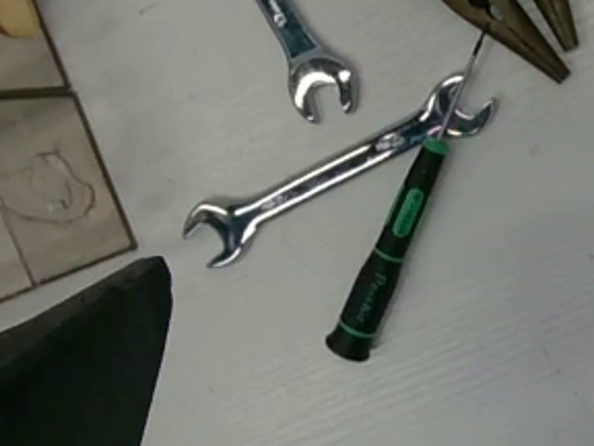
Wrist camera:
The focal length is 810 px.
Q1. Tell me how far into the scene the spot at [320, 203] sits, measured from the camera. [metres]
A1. 0.342

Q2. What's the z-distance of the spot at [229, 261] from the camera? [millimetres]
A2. 363

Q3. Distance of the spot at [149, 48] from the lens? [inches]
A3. 14.3

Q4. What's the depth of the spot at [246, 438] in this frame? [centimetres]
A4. 37.9

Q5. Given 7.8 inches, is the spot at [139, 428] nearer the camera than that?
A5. yep

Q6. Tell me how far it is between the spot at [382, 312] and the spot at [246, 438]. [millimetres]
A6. 95

